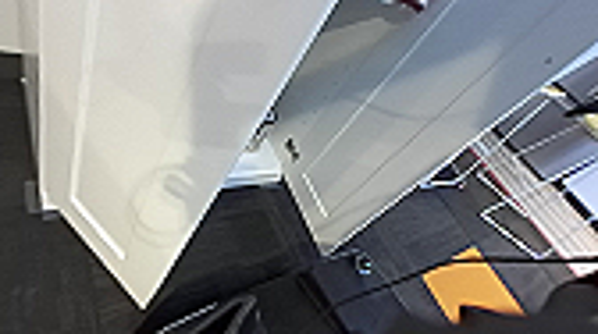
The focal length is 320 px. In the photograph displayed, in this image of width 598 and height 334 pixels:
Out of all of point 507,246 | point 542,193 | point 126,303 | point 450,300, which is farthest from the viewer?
point 542,193

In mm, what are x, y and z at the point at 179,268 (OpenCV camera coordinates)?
(-341, 275, 945)

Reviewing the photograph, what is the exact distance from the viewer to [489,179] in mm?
2492

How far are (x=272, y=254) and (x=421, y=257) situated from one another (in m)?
0.792

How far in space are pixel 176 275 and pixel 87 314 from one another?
0.230 meters

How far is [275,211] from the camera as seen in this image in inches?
50.63

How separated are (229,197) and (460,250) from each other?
4.227ft

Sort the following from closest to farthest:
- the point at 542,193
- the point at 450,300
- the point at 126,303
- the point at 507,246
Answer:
1. the point at 126,303
2. the point at 450,300
3. the point at 507,246
4. the point at 542,193

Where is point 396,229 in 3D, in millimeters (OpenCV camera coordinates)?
(502, 263, 1569)

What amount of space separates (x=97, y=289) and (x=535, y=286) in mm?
2156

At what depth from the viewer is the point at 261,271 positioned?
3.565 feet

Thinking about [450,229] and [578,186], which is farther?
[578,186]

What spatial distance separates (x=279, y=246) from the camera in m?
1.188

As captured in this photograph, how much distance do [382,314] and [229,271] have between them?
48.1 centimetres

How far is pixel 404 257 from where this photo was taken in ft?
4.808

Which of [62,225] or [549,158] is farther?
[549,158]

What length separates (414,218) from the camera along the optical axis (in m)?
1.695

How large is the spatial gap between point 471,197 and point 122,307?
84.05 inches

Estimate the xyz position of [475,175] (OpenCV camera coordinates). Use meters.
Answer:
(1.360, 0.000, 2.399)

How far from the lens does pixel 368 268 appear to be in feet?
3.051

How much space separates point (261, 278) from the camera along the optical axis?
1069 millimetres

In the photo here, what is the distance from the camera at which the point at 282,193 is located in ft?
4.483
